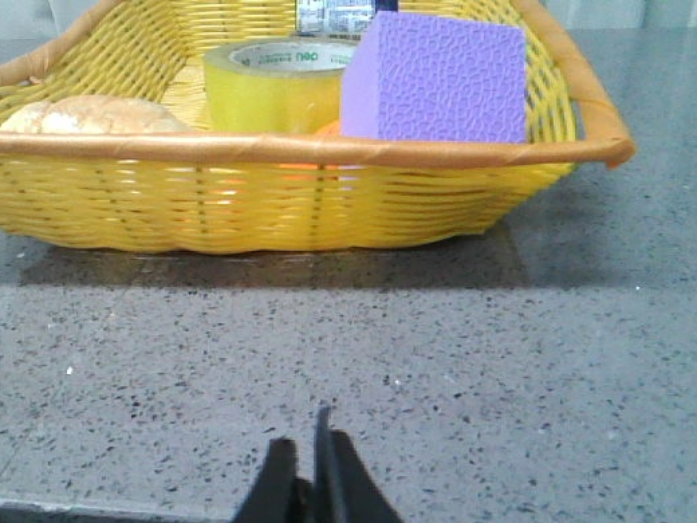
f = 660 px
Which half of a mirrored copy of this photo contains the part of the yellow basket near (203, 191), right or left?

right

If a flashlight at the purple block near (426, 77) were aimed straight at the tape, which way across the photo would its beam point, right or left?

left

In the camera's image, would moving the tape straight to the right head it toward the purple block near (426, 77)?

yes

